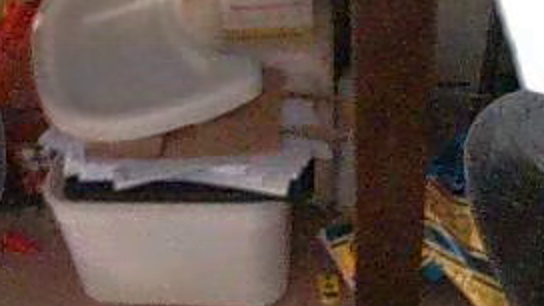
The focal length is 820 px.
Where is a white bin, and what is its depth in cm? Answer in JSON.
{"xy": [145, 253], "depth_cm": 109.7}
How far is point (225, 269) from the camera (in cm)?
109.5
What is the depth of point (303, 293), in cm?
114.9
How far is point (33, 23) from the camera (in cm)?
127.2
